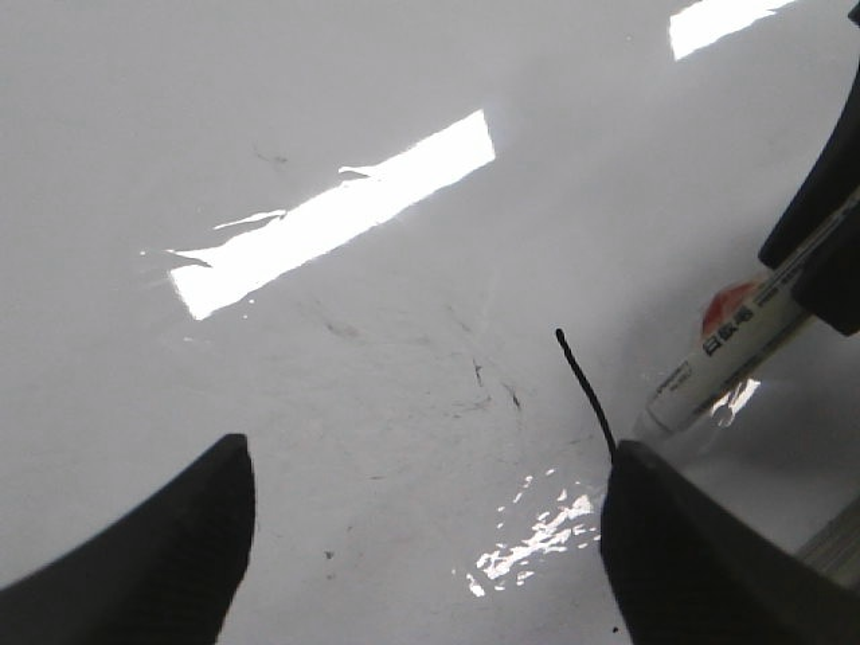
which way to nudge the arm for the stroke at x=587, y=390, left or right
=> Right.
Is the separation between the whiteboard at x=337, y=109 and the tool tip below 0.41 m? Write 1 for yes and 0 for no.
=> 1
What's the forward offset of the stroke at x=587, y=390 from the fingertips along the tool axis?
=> Roughly 0.111 m.
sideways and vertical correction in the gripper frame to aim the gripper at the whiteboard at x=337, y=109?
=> 0.034 m to the left, 0.049 m up.
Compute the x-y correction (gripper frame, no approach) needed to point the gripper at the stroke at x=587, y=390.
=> 0.058 m to the right, 0.042 m down.
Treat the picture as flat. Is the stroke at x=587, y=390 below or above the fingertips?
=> Above.
